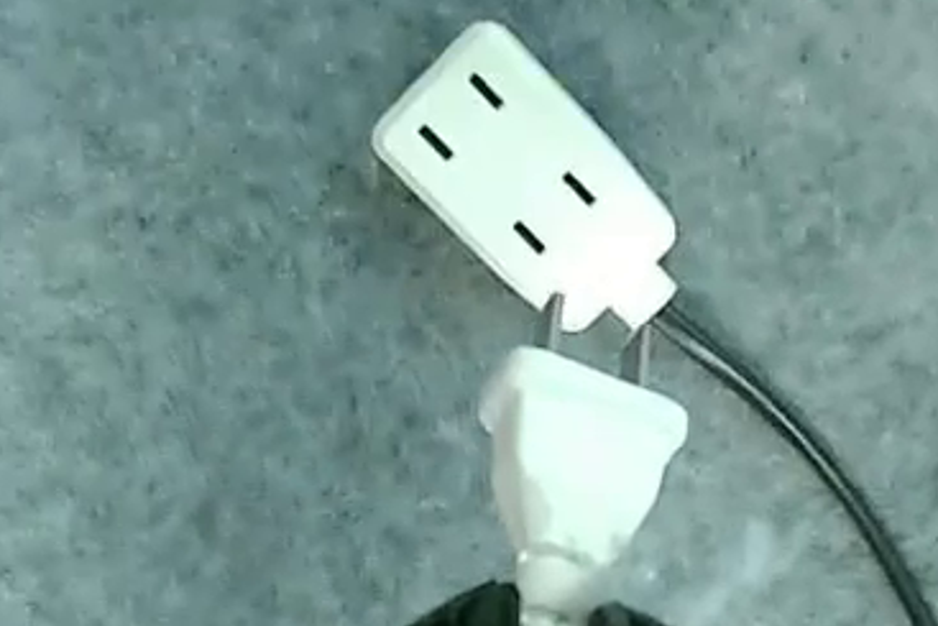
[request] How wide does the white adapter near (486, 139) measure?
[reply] 0.029 meters
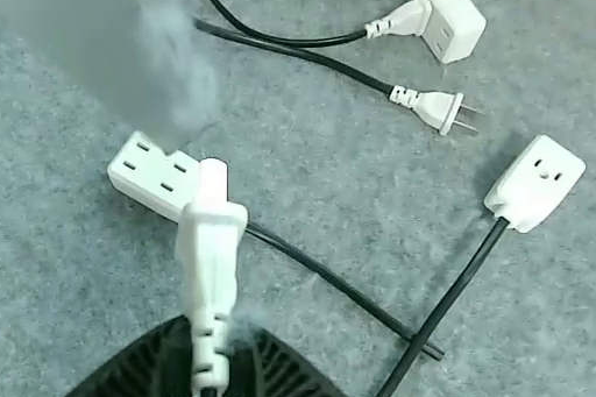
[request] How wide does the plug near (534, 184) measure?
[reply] 0.030 meters
